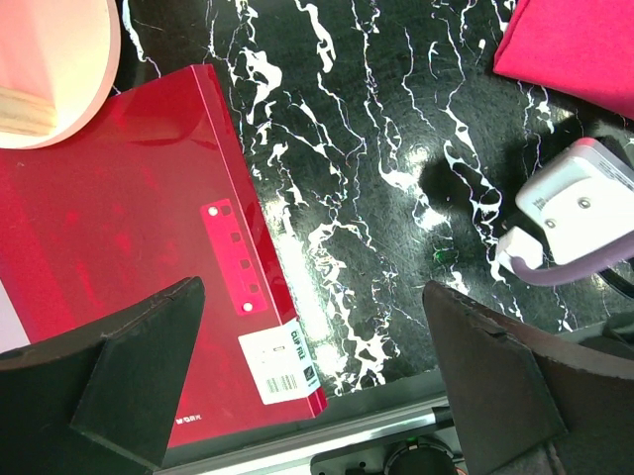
Q1. Fingertips to the white tag at (275, 351): how far?
(1) 10.3 centimeters (2) 20.7 centimeters
A1. 2

